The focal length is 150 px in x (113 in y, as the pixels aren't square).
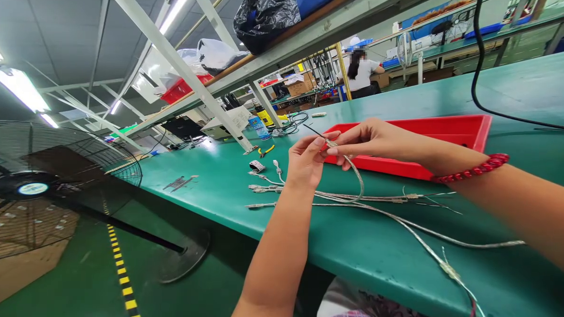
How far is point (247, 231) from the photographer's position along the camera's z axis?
349 mm

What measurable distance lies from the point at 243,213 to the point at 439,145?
422 mm

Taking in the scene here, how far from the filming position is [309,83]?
9.560 ft

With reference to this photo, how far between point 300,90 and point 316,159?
3.293 metres

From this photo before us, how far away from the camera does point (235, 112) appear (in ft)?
4.566

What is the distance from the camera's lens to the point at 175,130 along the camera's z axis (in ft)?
6.550

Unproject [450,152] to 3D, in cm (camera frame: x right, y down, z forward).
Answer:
(17.3, -0.9, 14.7)

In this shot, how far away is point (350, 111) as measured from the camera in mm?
1228

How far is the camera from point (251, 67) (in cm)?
45.7

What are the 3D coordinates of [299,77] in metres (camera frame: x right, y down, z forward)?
(0.340, -2.093, 2.794)

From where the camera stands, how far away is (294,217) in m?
0.233

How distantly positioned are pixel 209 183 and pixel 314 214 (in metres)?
0.490

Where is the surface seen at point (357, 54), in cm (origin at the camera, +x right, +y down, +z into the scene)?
(102.5, -188.0, 192.2)

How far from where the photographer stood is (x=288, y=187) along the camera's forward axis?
24.0 centimetres

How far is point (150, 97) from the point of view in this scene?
4.504 ft
